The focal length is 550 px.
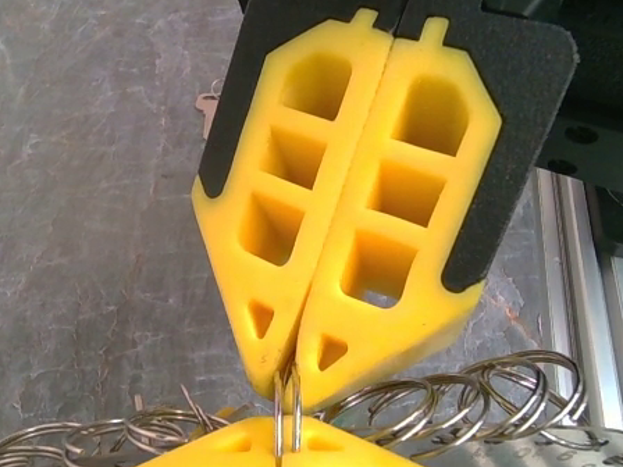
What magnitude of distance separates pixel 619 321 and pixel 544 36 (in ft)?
0.873

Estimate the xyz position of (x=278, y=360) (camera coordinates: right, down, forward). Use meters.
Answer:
(-0.005, 0.021, 0.090)

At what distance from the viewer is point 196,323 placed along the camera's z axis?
0.279m

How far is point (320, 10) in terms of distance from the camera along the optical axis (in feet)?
0.293

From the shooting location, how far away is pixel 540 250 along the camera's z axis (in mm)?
328

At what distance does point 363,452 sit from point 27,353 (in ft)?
0.776

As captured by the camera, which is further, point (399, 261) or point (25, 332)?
point (25, 332)

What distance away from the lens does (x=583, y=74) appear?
0.112 metres

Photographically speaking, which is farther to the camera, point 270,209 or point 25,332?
point 25,332

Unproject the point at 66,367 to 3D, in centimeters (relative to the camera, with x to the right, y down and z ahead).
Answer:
(-12.0, 6.5, 25.7)

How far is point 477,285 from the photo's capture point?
8.2cm

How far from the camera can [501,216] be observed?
0.265 feet

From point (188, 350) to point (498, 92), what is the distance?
221mm

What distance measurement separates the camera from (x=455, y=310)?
8.3 centimetres

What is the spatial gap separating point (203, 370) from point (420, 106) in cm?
20.6

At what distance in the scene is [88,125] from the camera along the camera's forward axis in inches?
14.93

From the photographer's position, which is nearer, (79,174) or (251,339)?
(251,339)
